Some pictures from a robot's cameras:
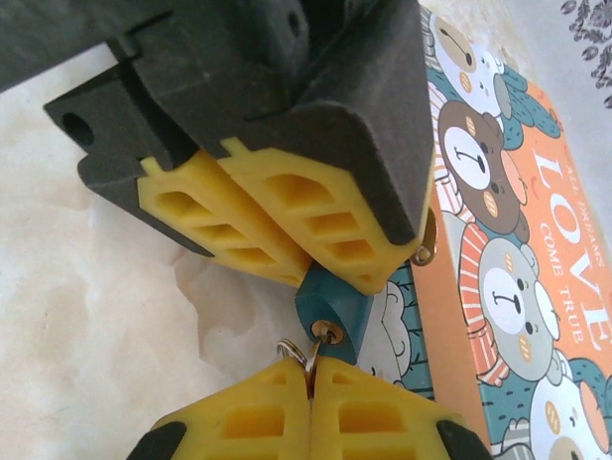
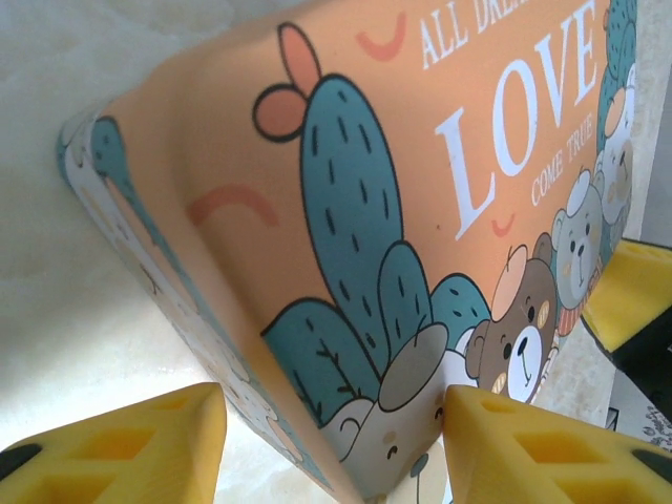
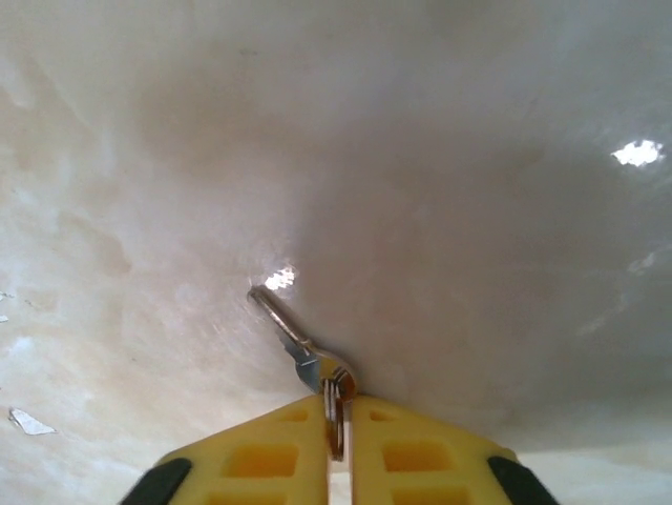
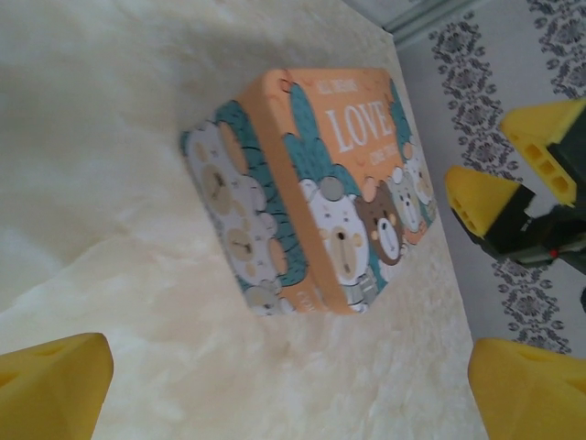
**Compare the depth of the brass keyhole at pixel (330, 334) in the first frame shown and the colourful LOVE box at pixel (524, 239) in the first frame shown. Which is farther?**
the colourful LOVE box

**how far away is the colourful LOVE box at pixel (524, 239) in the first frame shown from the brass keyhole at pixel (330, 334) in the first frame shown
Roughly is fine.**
9 centimetres

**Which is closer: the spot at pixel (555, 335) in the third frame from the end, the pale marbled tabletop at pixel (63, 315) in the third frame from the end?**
the pale marbled tabletop at pixel (63, 315) in the third frame from the end

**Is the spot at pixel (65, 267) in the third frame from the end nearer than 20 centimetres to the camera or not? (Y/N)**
Y

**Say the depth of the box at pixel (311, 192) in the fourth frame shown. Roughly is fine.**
17 centimetres

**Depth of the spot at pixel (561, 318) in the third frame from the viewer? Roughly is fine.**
7 centimetres

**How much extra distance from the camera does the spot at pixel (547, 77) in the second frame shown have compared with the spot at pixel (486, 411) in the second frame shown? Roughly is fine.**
2 centimetres

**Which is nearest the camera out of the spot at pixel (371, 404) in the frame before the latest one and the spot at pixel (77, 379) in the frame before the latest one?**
the spot at pixel (371, 404) in the frame before the latest one

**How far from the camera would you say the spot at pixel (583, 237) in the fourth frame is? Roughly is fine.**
24 centimetres

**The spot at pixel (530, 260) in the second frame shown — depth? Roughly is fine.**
11 centimetres

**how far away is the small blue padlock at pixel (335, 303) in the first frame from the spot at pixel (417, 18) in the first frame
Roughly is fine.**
6 centimetres

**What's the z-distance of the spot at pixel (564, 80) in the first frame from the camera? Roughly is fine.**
45 centimetres

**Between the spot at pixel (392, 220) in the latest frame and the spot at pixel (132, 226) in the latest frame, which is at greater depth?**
the spot at pixel (392, 220) in the latest frame

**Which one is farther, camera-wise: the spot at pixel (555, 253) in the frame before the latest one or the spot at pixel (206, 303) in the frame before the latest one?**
the spot at pixel (206, 303) in the frame before the latest one

